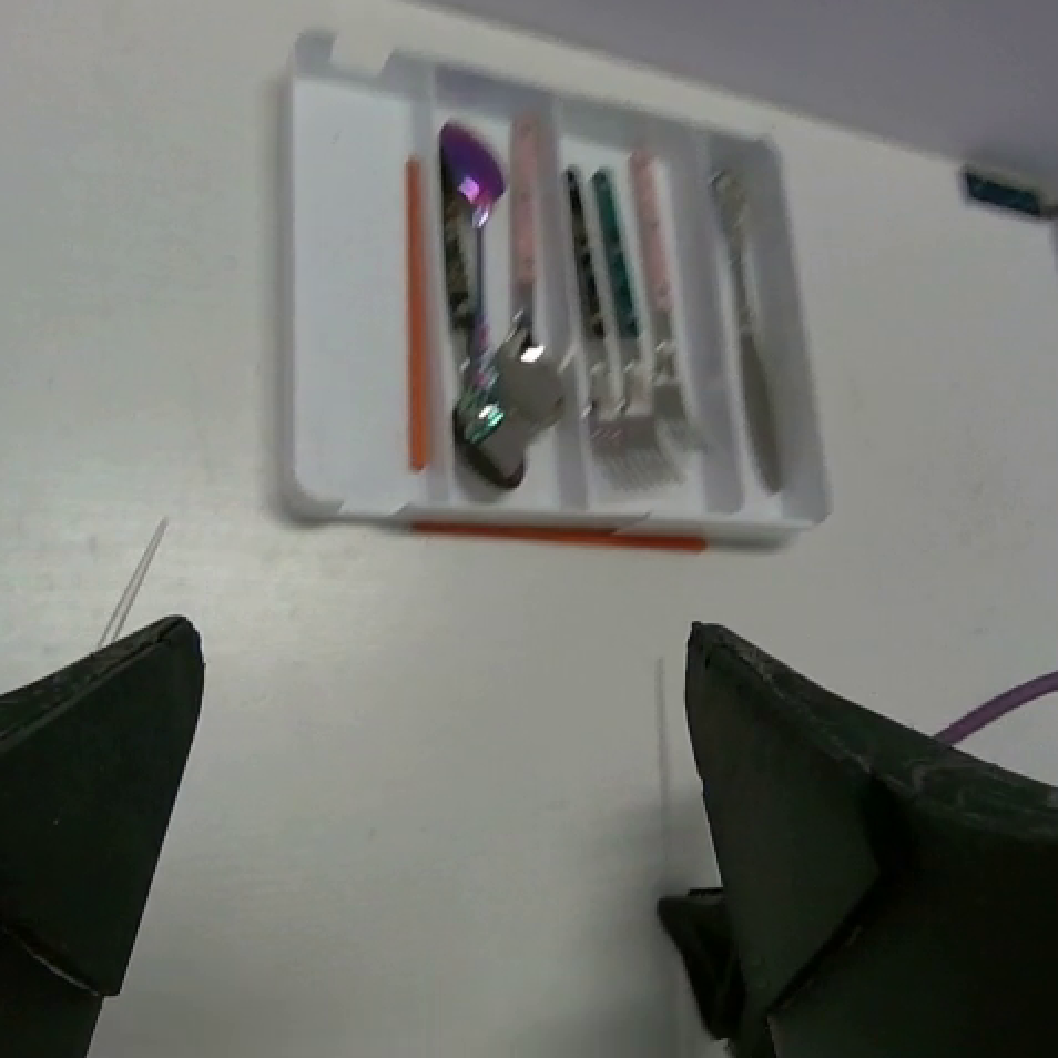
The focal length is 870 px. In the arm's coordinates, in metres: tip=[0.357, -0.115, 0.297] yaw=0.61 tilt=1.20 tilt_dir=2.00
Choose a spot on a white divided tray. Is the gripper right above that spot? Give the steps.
White divided tray: pixel (358, 123)
Where the gripper would land: (205, 728)
Offset right in the picture ≈ 0.053 m
Offset up in the picture ≈ 0.341 m
Picture right, in the arm's axes = (cos(yaw), sin(yaw)) = (cos(0.61), sin(0.61)) = (0.820, 0.573)
Picture up, in the arm's axes = (-sin(yaw), cos(yaw)) = (-0.573, 0.820)
Move = offset right · picture right + offset up · picture up = 0.053 · (0.820, 0.573) + 0.341 · (-0.573, 0.820) = (-0.152, 0.310) m
New position = tip + move = (0.357, -0.115) + (-0.152, 0.310) = (0.205, 0.195) m
Length of the move = √((-0.152)² + 0.310²) = 0.345 m
Lined up (within 0.02 m)? 0.345 ≥ 0.02, so no
